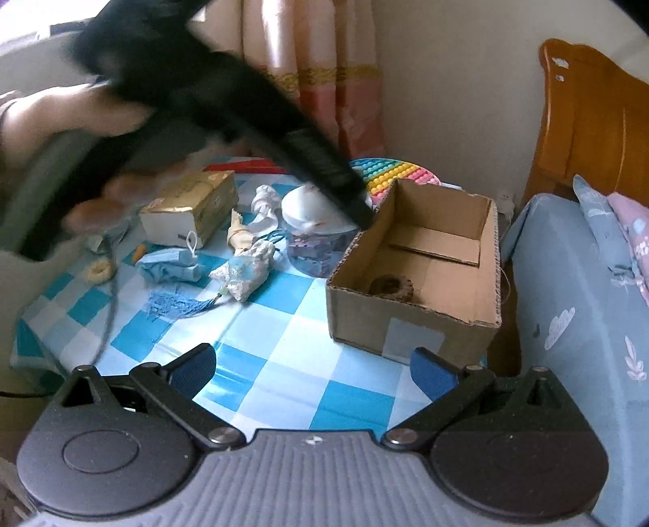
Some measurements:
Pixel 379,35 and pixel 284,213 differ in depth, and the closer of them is pixel 284,213.
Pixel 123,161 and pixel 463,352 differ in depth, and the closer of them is pixel 123,161.
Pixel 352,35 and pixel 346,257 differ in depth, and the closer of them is pixel 346,257.
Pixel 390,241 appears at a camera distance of 14.2 inches.
